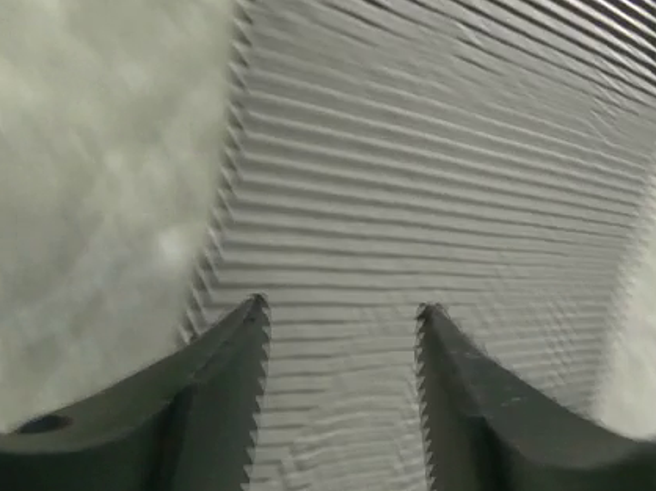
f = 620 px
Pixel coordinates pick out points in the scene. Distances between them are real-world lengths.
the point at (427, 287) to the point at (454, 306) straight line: 0.033m
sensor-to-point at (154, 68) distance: 0.258m
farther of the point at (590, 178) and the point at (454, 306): The point at (590, 178)
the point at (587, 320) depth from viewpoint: 0.516m
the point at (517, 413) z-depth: 0.081m
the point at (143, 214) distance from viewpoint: 0.269m
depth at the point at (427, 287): 0.386m
